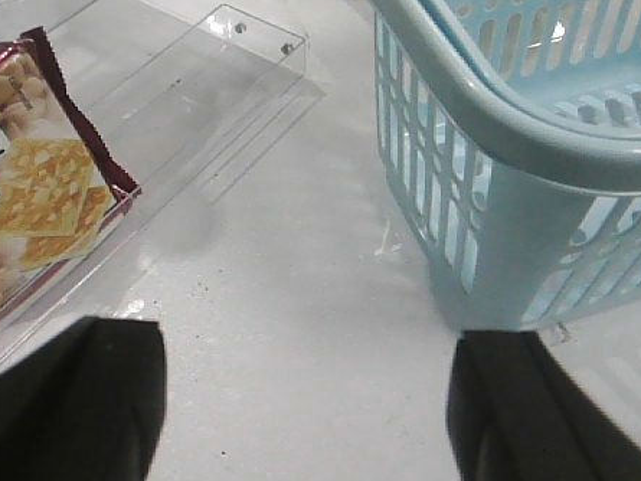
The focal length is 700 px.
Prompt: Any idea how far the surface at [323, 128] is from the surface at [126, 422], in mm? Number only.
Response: 422

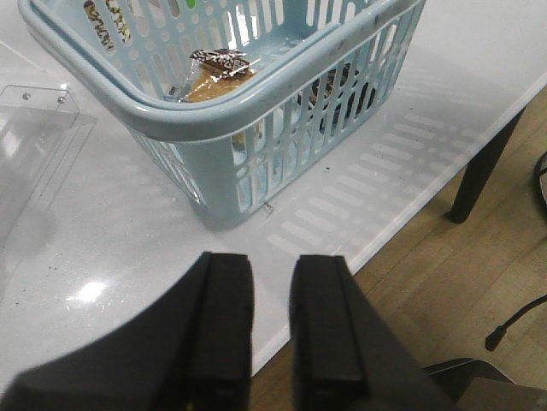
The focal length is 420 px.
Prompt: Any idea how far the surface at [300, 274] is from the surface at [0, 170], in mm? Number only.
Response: 468

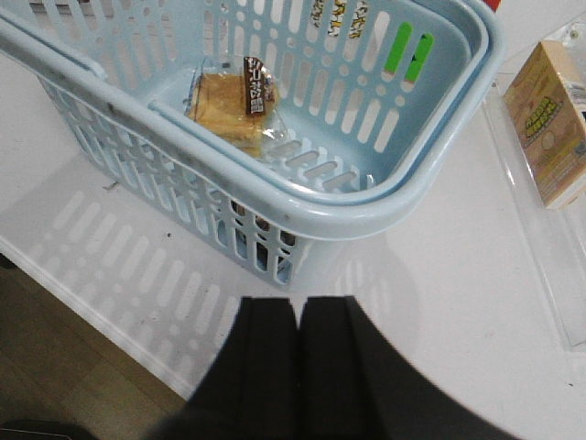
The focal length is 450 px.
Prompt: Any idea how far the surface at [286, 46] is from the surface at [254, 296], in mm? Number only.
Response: 229

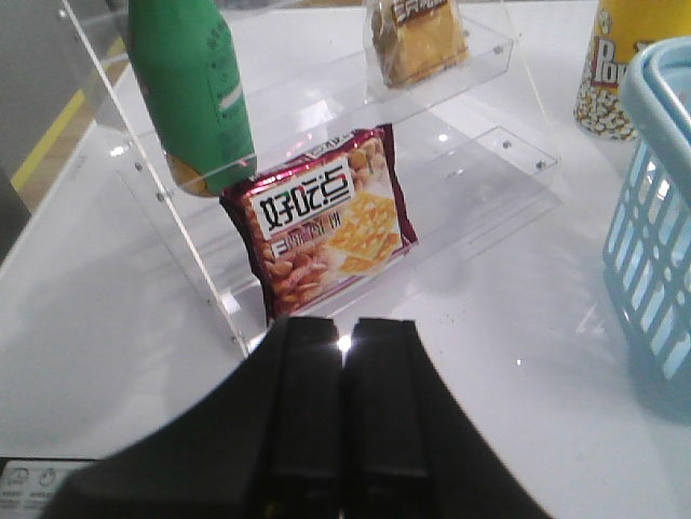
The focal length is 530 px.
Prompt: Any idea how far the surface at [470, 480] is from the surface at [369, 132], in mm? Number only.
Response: 352

